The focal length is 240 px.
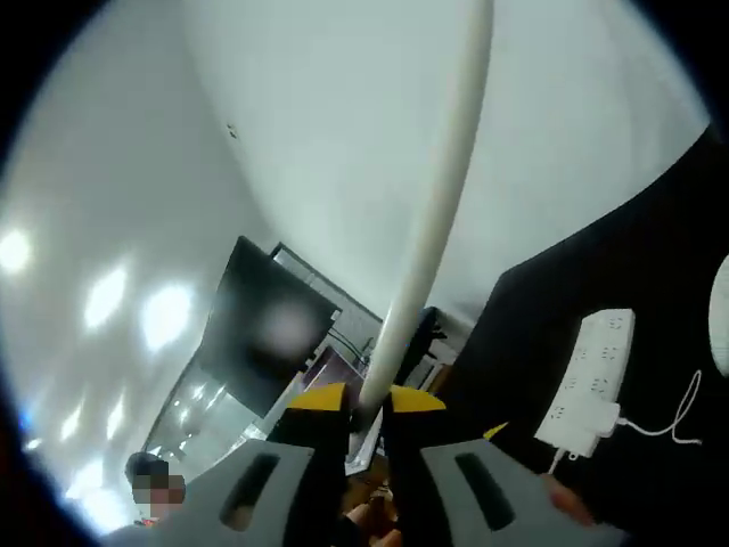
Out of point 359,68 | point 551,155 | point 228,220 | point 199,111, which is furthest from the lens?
point 228,220

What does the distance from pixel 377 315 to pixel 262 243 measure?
1503 millimetres

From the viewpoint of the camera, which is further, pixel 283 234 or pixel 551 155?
pixel 283 234

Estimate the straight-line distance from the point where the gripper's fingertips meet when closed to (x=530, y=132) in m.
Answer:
0.527

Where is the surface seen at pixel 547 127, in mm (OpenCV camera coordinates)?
(360, -294, 305)

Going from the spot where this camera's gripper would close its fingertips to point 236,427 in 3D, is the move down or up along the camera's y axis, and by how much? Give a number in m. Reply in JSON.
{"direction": "down", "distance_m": 2.006}

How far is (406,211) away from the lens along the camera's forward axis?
0.898m

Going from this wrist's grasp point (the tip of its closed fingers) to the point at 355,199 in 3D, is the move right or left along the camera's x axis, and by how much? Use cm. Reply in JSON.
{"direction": "left", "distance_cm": 5.6}

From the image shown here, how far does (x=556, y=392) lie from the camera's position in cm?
33.4

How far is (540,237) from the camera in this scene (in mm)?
552

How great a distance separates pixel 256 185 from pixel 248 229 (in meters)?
0.621

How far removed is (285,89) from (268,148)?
0.482 metres

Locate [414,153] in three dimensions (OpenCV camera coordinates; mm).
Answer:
(143, -361, 639)

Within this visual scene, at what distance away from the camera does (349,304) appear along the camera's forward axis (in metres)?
2.629

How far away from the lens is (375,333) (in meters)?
2.581

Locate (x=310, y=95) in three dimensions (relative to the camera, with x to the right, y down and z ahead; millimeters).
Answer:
(-187, -609, 632)

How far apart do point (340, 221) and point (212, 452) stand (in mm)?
3877

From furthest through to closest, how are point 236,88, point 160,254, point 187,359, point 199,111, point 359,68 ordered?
point 187,359 → point 160,254 → point 199,111 → point 236,88 → point 359,68

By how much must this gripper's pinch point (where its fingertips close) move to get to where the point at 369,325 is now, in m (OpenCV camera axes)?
(0.030, 0.494, 2.466)

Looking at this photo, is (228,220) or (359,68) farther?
(228,220)

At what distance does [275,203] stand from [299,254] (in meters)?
0.995

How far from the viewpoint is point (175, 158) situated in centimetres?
95.1

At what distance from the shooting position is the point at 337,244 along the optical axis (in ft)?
5.342

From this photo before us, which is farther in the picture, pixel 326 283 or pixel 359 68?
pixel 326 283

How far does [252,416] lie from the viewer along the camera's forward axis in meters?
2.432

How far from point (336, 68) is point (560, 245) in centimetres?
81.1

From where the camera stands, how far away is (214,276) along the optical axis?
203.1cm
